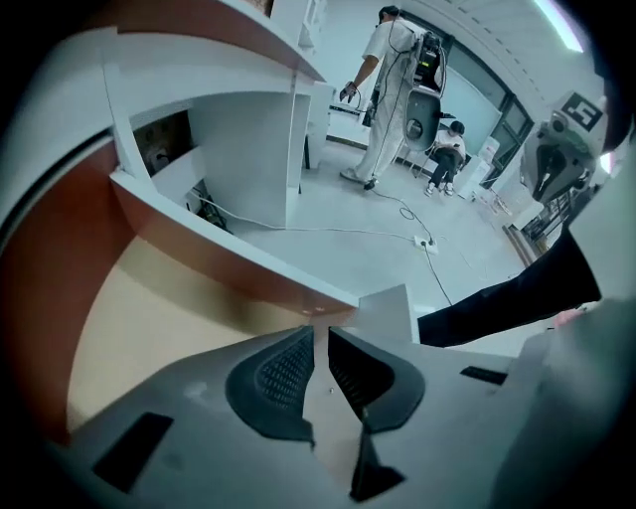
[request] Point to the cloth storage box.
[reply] I don't see any cloth storage box in this image.
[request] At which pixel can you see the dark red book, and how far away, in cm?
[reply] I can't find the dark red book in this picture.
